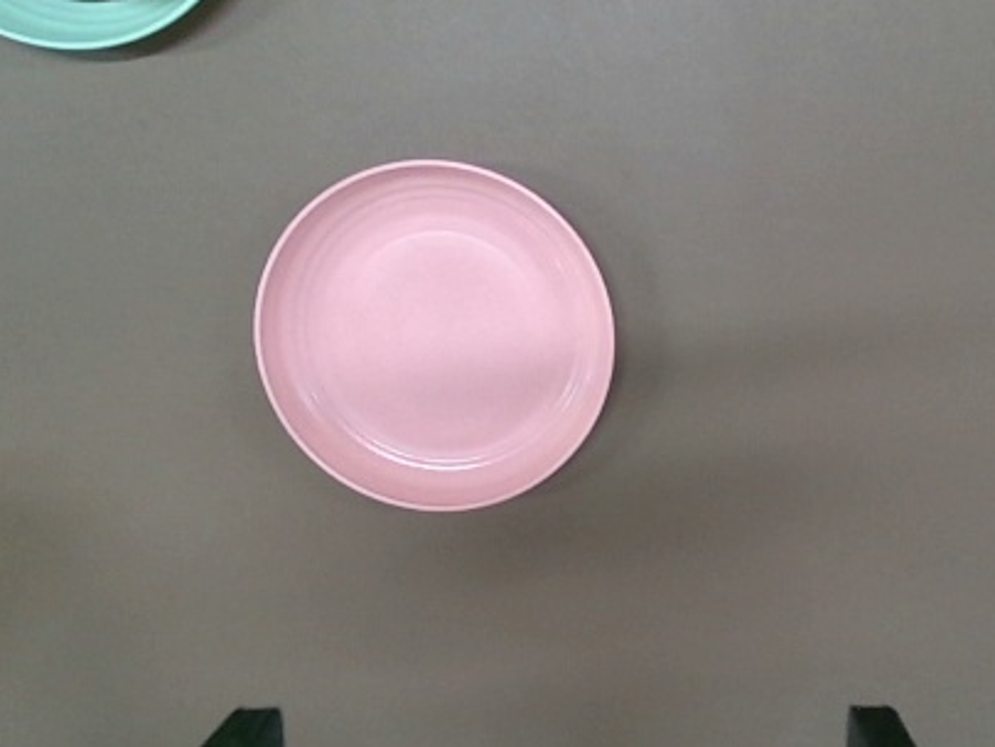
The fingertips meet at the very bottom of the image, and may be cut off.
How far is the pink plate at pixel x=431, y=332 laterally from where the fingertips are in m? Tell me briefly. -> Should be 0.103 m left.
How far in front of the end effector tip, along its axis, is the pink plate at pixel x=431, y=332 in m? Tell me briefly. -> Something like 0.384 m.
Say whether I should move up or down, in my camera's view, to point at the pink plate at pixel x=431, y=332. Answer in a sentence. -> Shift up.
